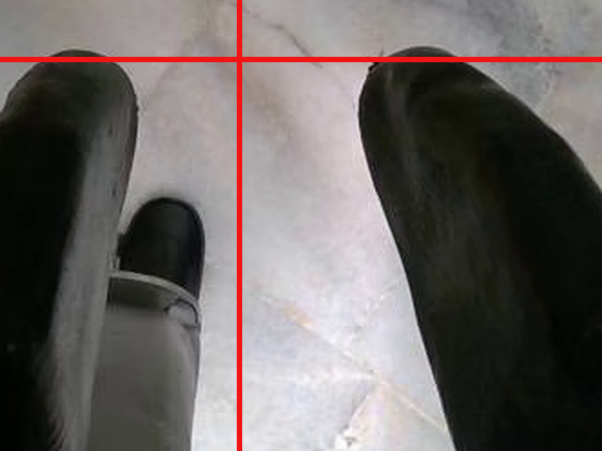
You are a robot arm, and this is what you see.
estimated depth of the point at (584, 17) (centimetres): 67
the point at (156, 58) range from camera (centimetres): 62
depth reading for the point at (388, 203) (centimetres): 10
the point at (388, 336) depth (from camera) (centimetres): 67
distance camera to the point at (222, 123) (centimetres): 63
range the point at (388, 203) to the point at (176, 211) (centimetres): 54
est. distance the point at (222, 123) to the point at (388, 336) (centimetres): 24
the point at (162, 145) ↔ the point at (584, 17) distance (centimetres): 40
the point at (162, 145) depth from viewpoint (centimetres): 63
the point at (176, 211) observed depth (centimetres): 62
